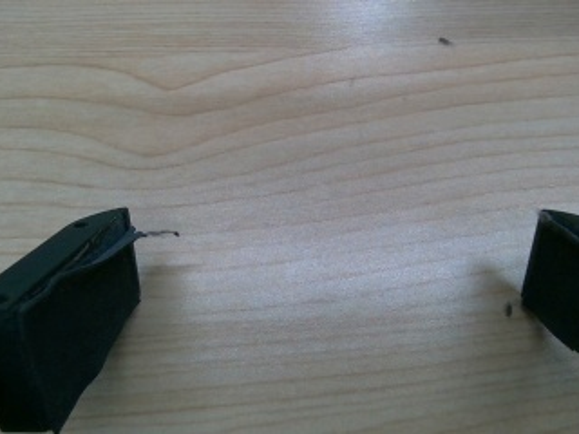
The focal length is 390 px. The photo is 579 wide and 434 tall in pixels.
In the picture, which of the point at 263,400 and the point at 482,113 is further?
the point at 482,113

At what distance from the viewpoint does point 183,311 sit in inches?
4.66

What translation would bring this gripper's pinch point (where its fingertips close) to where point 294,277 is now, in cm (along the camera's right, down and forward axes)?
(-0.8, 1.1, 0.8)

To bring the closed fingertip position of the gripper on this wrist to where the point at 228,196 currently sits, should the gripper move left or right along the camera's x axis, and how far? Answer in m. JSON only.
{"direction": "left", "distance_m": 0.030}

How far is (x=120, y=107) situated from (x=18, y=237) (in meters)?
0.058

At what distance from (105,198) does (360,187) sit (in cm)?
8.7

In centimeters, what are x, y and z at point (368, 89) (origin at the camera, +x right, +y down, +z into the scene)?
(3.0, -4.9, 15.1)

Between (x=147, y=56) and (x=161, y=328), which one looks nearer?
(x=161, y=328)

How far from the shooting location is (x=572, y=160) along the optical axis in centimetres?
13.7

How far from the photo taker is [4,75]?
0.156m

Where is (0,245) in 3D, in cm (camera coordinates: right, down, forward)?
(-9.4, 0.9, 12.7)

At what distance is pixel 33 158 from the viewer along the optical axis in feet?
0.459

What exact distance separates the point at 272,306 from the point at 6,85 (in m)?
0.137

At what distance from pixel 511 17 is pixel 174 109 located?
146 mm

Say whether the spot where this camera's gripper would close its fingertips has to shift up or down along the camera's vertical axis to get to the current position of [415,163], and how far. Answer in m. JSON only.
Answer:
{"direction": "up", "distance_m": 0.026}

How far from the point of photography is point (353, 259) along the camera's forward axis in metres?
0.123

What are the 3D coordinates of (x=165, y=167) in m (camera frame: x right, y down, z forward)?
(-0.043, -0.017, 0.138)

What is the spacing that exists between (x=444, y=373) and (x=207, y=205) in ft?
0.290

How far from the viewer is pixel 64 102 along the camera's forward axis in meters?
0.150

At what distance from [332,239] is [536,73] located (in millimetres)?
109

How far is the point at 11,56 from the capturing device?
160 millimetres

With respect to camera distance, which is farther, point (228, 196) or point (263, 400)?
point (228, 196)

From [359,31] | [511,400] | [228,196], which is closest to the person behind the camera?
[511,400]

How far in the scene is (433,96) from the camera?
0.149 meters

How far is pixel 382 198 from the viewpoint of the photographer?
0.132 metres

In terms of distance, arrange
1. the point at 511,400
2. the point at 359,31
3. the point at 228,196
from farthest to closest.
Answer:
the point at 359,31 → the point at 228,196 → the point at 511,400

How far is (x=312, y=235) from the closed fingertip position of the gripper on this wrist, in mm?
14
